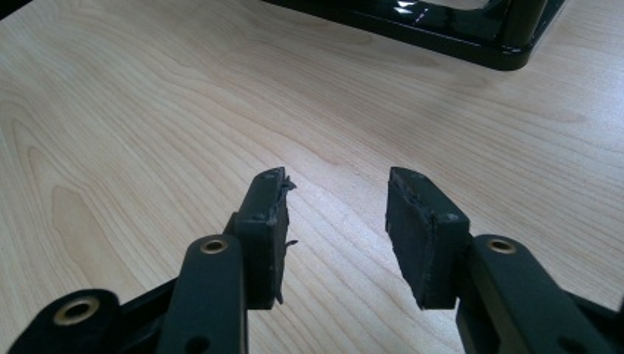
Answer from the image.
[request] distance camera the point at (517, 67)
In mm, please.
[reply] 186 millimetres
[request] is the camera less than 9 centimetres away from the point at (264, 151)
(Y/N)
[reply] N
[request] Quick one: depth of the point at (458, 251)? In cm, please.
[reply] 7.2 centimetres
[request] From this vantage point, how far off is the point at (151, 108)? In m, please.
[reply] 0.241 metres
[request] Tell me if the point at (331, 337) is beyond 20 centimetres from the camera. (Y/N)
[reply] N
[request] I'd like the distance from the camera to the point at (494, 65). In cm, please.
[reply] 19.0 centimetres
